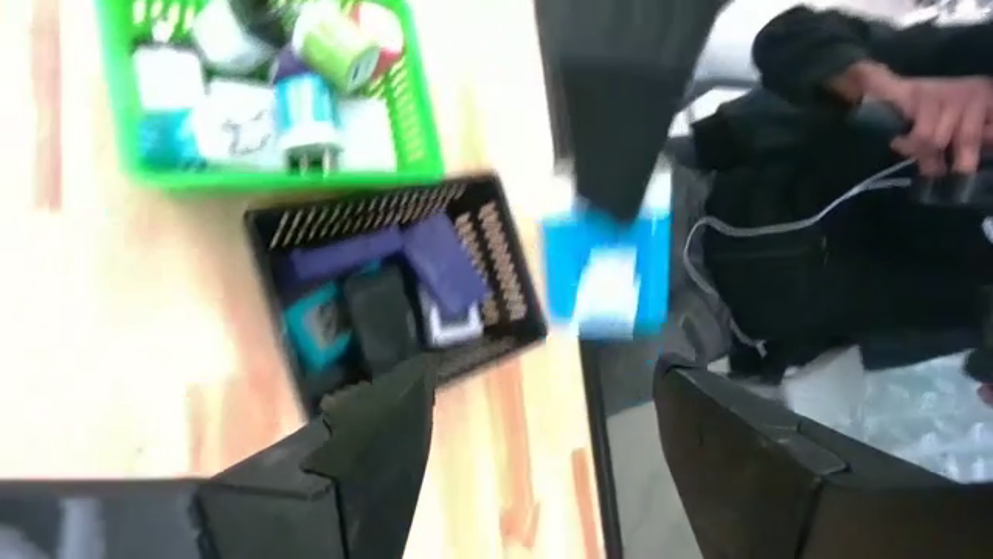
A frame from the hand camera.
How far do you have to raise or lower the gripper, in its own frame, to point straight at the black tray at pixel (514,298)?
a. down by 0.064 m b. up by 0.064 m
a
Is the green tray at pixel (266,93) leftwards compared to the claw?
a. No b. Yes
b
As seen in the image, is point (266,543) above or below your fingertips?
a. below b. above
a
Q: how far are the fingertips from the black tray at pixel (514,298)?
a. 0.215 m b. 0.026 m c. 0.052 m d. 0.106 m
a
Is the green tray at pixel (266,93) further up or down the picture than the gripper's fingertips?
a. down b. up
b
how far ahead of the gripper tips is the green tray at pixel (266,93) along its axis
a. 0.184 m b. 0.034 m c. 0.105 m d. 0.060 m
a
